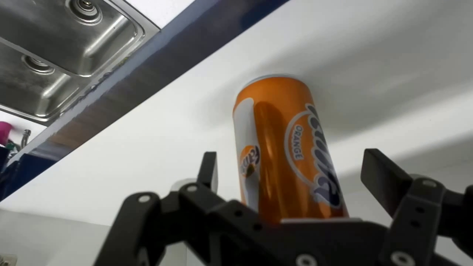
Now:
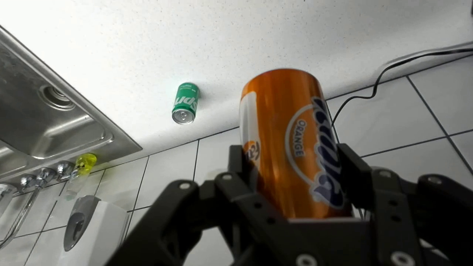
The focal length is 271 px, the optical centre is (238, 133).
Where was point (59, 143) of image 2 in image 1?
[99, 61]
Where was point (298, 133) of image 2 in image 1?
moved
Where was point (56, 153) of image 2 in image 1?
[99, 69]
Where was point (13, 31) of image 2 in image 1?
out of view
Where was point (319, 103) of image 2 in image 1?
moved
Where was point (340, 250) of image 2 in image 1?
on the gripper
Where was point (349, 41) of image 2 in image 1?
out of view
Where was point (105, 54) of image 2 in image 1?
out of view
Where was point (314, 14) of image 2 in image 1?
out of view
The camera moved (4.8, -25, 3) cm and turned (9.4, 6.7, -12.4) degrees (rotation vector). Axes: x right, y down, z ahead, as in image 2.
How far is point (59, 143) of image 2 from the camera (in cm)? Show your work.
In image 1: (99, 61)
Lens distortion: small
Without the rotation = (99, 61) rotated by (-9.4, -6.7, 12.4) degrees = (78, 72)
Parallax in y = 72 − 143 = -71 px
Pixels from centre = 72 − 133 = -61 px
Depth = (focal length × move down − pixels from centre × move ahead) / parallax = (271 × (-25) − (-61) × 3) / (-71) = (-6775 − (-183)) / (-71) = -6592 / (-71) = 92.8 cm
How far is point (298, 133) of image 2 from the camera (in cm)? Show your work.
In image 1: it moved, so can't triangulate
Estimated depth ≈ 13.8 cm
